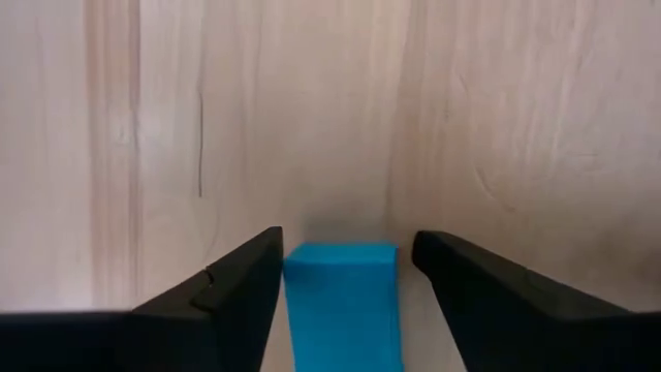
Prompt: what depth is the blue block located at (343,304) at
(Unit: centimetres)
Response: Approximately 8.9 cm.

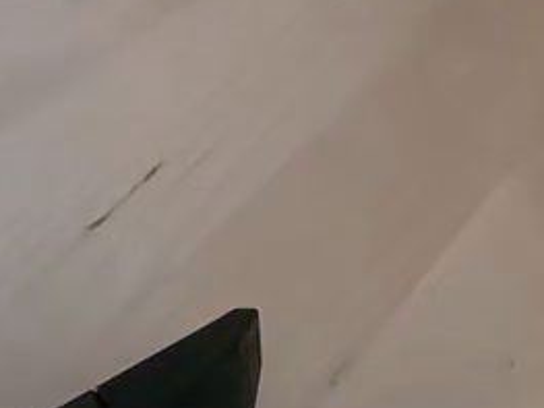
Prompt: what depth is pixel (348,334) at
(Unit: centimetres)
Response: Approximately 16.7 cm.

